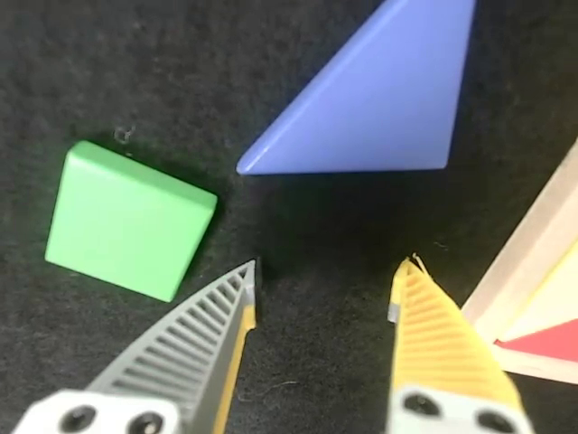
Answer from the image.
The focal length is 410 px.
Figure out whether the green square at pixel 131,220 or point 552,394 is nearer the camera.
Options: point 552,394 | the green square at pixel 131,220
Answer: the green square at pixel 131,220
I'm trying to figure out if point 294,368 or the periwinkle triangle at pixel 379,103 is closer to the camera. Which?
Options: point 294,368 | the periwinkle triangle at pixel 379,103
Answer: the periwinkle triangle at pixel 379,103
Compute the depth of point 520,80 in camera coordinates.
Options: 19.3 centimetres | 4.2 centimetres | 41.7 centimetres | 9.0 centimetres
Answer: 9.0 centimetres
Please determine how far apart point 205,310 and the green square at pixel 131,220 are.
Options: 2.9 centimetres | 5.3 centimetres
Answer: 2.9 centimetres
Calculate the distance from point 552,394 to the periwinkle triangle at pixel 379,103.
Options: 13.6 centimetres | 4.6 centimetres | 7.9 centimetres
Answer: 13.6 centimetres
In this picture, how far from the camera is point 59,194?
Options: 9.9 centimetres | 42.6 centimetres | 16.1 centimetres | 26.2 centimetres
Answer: 9.9 centimetres
